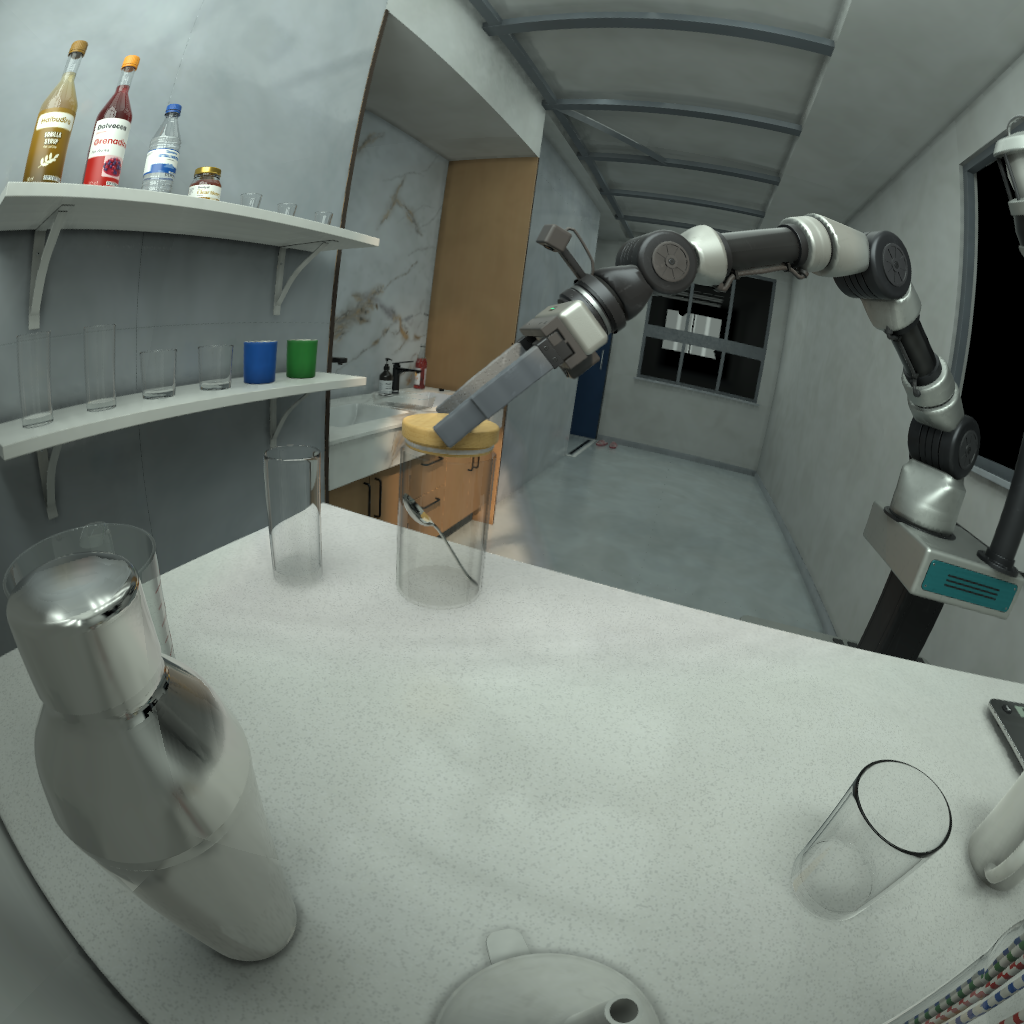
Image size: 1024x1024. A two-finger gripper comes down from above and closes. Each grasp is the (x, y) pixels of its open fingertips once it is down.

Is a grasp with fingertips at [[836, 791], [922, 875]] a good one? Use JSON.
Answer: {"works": true}

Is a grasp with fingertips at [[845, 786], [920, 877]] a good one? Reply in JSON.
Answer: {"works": true}

